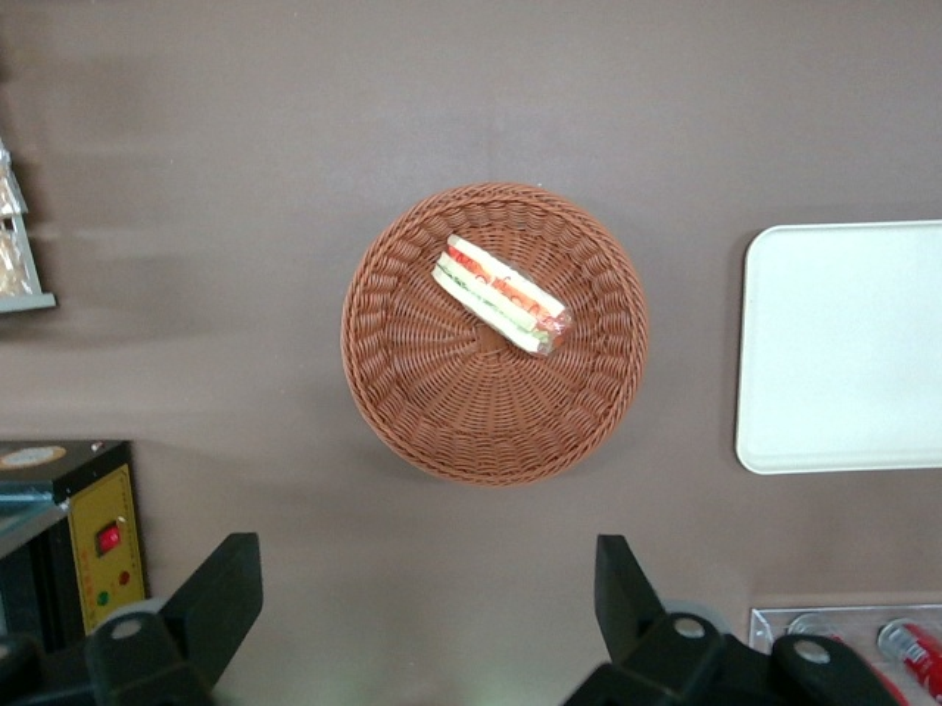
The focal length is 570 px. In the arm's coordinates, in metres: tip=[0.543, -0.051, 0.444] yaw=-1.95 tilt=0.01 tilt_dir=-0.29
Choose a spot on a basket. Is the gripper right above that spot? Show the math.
Basket: pixel (482, 412)
Spot straight below the gripper: (461, 347)
Error right in the image ≈ 0.021 m
Error up in the image ≈ -0.070 m
Image right, in the arm's axes = (cos(yaw), sin(yaw)) = (cos(-1.95), sin(-1.95)) = (-0.370, -0.929)
Image up, in the arm's axes = (-sin(yaw), cos(yaw)) = (0.929, -0.370)
Move = error right × image right + error up × image up = 0.021 × (-0.370, -0.929) + (-0.070) × (0.929, -0.370) = (-0.073, 0.006) m
New position = tip + move = (0.543, -0.051) + (-0.073, 0.006) = (0.470, -0.045) m
Length of the move = √((-0.073)² + 0.006²) = 0.073 m
Lined up (within 0.02 m)? 0.073 ≥ 0.02, so no
